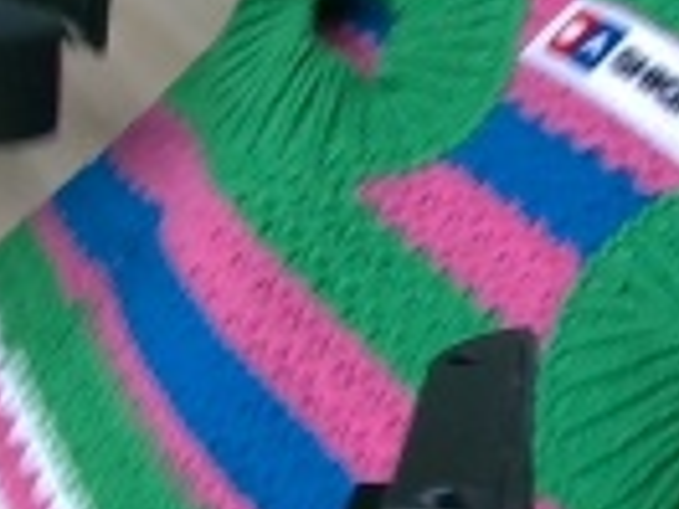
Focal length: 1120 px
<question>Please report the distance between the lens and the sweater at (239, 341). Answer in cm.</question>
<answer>Approx. 17.2cm.</answer>
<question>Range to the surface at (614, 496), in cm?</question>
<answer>Approx. 12.9cm.</answer>
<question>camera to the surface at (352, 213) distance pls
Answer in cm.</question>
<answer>Approx. 17.4cm.</answer>
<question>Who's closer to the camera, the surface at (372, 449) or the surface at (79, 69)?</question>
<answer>The surface at (372, 449).</answer>
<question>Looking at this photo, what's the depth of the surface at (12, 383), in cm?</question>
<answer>Approx. 19.4cm.</answer>
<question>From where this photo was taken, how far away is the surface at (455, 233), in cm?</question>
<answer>Approx. 16.7cm.</answer>
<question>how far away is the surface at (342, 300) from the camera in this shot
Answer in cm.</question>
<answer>Approx. 16.7cm.</answer>
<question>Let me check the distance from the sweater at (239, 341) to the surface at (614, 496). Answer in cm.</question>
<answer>Approx. 6.6cm.</answer>
